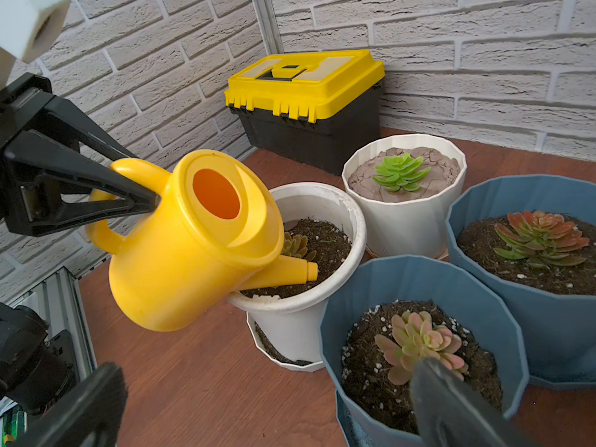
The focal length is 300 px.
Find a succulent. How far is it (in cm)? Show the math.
Location: (426, 341)
Endpoints: (380, 349), (461, 343)
Span in pixels = √((461 - 380)² + (349 - 343)²) = 81 px
True span ≈ 6.3 cm
Depth = focal length · true span / span in pixels = 300 · 6.3 / 81 = 23.3 cm
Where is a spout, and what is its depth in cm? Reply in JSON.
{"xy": [289, 270], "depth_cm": 27.5}
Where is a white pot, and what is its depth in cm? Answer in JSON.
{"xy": [406, 225], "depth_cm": 34.5}
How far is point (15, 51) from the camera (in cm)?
13.9
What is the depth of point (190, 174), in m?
0.210
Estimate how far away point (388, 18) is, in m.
0.570
